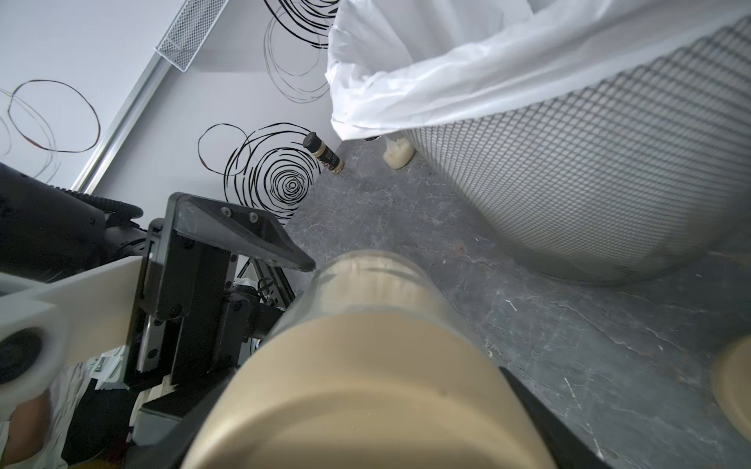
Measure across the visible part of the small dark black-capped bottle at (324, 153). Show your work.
Physical span ≈ 11.3 cm
Edges: (306, 136), (341, 170)
Span in the image = √((341 - 306)² + (170 - 136)²) = 49 px
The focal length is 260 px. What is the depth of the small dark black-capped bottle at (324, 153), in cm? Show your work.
Depth = focal length · physical span / span in the image = 260 · 11.3 / 49 = 60.0 cm
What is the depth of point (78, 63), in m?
0.480
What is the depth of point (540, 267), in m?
0.282
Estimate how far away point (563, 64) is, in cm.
7.4
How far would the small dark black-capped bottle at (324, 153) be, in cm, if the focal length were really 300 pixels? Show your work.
Depth = focal length · physical span / span in the image = 300 · 11.3 / 49 = 69.2 cm
